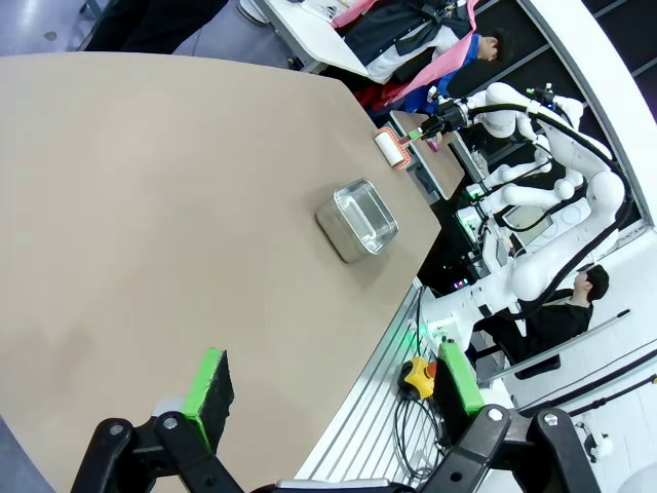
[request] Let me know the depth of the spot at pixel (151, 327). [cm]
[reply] 32.0
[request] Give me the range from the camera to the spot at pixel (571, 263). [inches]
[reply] 32.0
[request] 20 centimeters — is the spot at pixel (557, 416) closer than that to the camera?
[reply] Yes
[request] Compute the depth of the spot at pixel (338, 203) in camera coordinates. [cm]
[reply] 58.6
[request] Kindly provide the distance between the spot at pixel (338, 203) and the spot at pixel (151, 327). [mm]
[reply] 355
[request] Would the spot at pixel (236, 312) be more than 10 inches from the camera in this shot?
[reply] Yes
